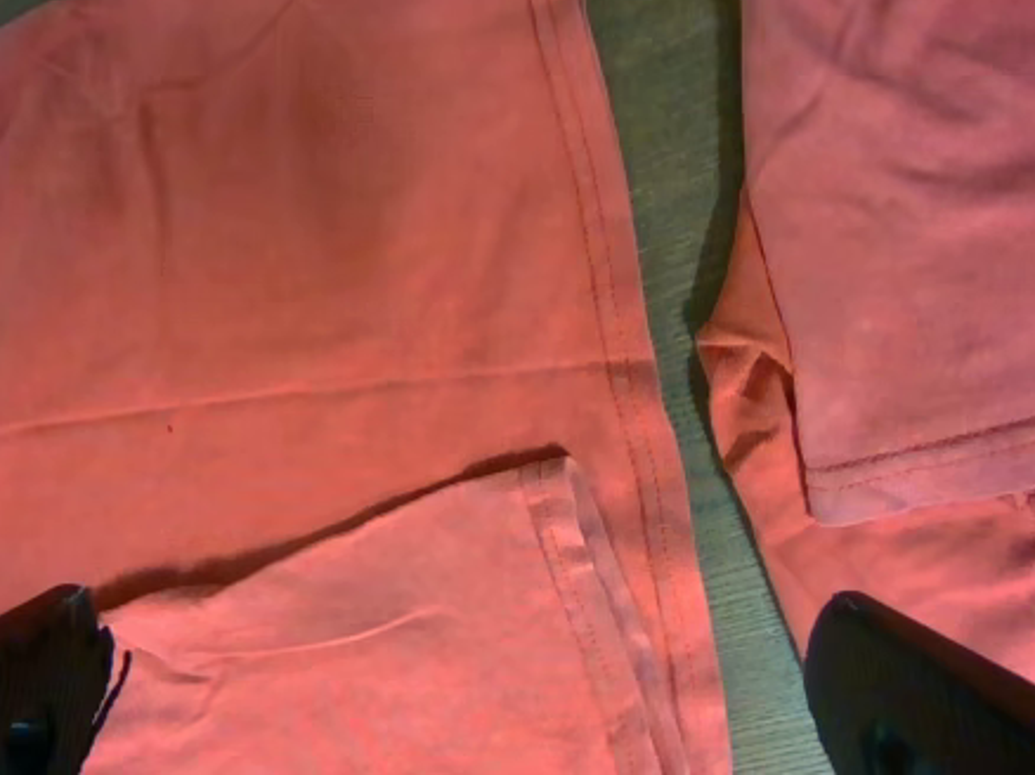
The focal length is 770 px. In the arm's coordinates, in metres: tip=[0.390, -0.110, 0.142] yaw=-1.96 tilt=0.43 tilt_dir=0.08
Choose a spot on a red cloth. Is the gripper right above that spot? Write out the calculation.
Red cloth: at (183, 279)
Going straight down, the gripper lands at: (553, 438)
Offset right in the picture ≈ -0.127 m
Offset up in the picture ≈ 0.049 m
Picture right, in the arm's axes = (cos(yaw), sin(yaw)) = (cos(-1.96), sin(-1.96)) = (-0.379, -0.925)
Picture up, in the arm's axes = (-sin(yaw), cos(yaw)) = (0.925, -0.379)
Move = offset right × picture right + offset up × picture up = -0.127 × (-0.379, -0.925) + 0.049 × (0.925, -0.379) = (0.093, 0.099) m
Target = tip + move = (0.390, -0.110) + (0.093, 0.099) = (0.483, -0.011) m
Length of the move = √(0.093² + 0.099²) = 0.136 m
Lined up (within 0.02 m)? 0.136 ≥ 0.02, so no
